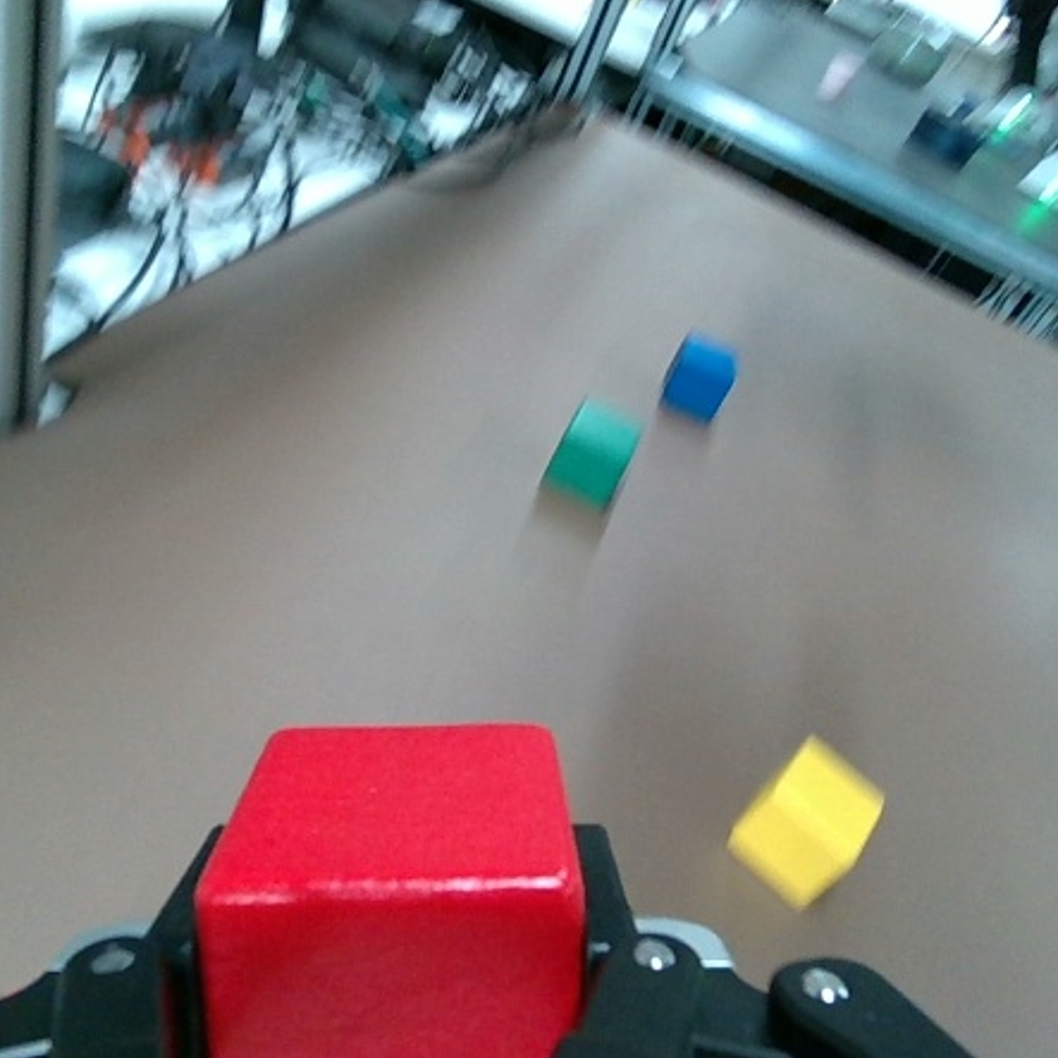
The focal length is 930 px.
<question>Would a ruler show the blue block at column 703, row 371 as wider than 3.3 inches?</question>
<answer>no</answer>
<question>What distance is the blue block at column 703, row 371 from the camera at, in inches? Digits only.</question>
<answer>32.1</answer>
